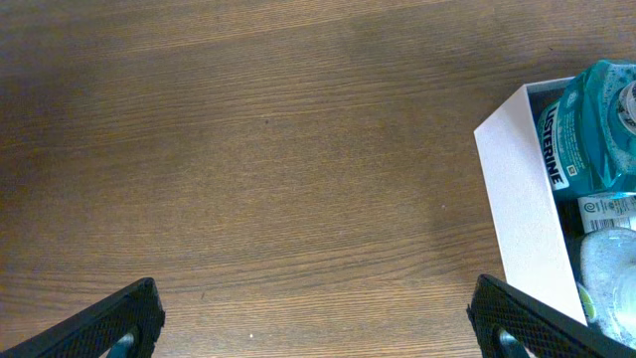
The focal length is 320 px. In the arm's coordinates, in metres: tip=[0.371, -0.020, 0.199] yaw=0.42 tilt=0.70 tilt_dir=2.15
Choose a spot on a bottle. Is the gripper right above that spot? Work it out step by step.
Bottle: pixel (586, 124)
Going straight down, the gripper lands at: (346, 268)
Gap right in the picture: about 0.142 m
Gap up in the picture: about 0.085 m
Picture right, in the arm's axes = (cos(yaw), sin(yaw)) = (cos(0.42), sin(0.42)) = (0.913, 0.408)
Picture up, in the arm's axes = (-sin(yaw), cos(yaw)) = (-0.408, 0.913)
Move = gap right * picture right + gap up * picture up = 0.142 * (0.913, 0.408) + 0.085 * (-0.408, 0.913) = (0.095, 0.136) m
New position = tip + move = (0.371, -0.020) + (0.095, 0.136) = (0.466, 0.116) m
Length of the move = sqrt(0.095^2 + 0.136^2) = 0.166 m
Lined up (within 0.02 m)? 0.166 >= 0.02, so no
